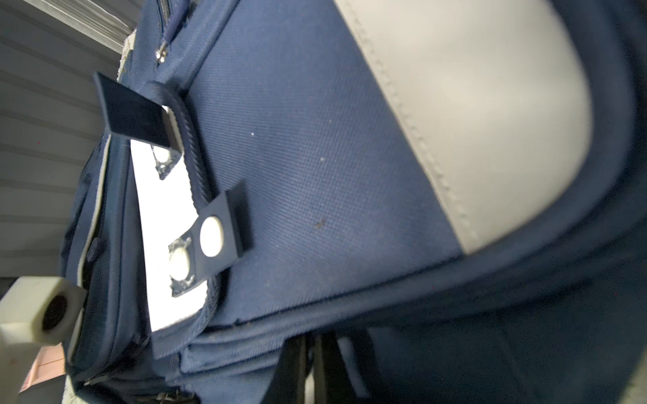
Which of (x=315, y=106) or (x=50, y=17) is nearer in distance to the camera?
(x=315, y=106)

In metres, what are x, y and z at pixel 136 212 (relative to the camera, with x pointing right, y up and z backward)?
(-0.123, -0.011, -0.158)

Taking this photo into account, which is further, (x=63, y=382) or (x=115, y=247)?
(x=63, y=382)

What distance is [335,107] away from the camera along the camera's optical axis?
71 mm

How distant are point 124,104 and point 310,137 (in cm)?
10.4

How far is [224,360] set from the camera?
10.2cm

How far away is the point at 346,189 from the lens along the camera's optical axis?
6.7cm

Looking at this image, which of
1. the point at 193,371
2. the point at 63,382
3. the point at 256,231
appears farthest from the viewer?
the point at 63,382

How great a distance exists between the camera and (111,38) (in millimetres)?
509

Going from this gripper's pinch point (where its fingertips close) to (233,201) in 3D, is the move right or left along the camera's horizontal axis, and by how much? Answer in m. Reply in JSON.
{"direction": "left", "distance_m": 0.035}

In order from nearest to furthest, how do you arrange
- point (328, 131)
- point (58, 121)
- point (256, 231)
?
1. point (328, 131)
2. point (256, 231)
3. point (58, 121)

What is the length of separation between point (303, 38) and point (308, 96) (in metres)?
0.02

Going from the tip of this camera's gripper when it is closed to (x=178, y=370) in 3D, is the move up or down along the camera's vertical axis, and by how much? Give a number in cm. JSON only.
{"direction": "down", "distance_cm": 3.5}

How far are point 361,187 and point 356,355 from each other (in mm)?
57

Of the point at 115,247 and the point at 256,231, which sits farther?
the point at 115,247

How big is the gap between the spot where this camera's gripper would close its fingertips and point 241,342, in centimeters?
3.1

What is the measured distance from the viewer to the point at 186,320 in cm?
11.4

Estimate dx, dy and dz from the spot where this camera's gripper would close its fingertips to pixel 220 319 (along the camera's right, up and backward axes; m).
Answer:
(-0.042, -0.004, -0.012)

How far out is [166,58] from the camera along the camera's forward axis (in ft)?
0.47

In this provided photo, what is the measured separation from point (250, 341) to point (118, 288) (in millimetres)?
117

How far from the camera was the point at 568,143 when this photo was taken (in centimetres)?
4.7

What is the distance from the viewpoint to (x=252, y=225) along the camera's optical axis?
0.09m

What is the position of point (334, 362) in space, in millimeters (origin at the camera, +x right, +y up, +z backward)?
(6, -45, -66)

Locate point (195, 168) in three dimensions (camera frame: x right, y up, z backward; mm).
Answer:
(-59, 13, -115)

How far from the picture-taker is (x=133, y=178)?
0.529 feet

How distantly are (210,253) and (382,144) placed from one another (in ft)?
0.27

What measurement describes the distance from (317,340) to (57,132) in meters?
0.64
